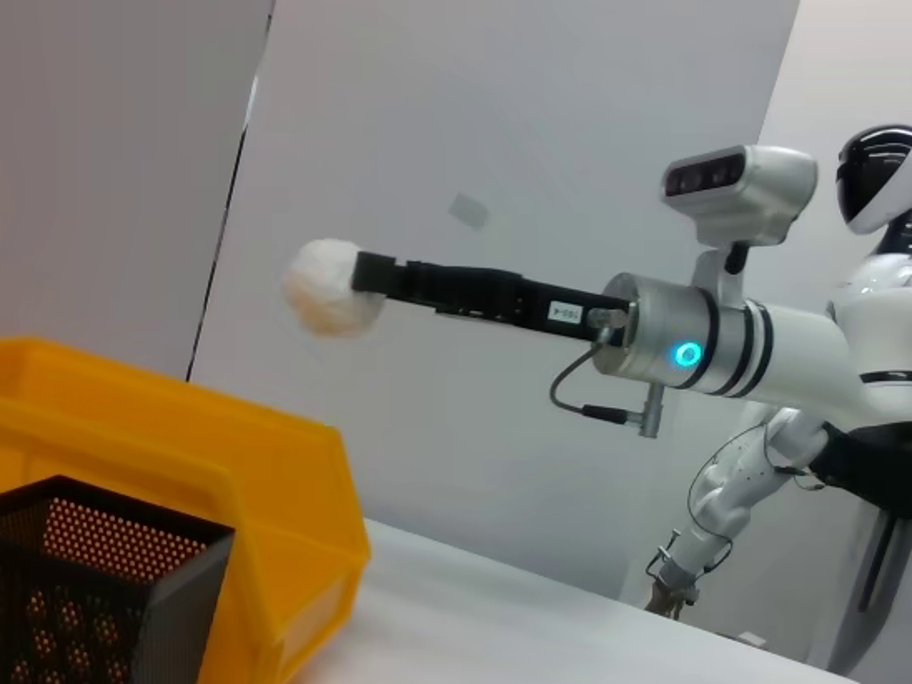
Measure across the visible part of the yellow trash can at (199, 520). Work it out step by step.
Real size ≈ 23.3 cm
Opposite edges: (7, 339), (325, 639)
Size in pixels = sqrt((325 - 7)^2 + (639 - 339)^2) = 437 px
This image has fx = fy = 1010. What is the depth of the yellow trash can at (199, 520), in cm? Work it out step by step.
Distance from the camera = focal length * real size / size in pixels = 1010 * 23.3 / 437 = 53.9 cm
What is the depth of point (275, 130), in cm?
83.3
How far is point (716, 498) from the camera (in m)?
1.92
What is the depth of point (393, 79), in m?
0.82
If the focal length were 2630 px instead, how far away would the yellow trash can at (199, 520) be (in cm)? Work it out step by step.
Distance from the camera = focal length * real size / size in pixels = 2630 * 23.3 / 437 = 140.2 cm
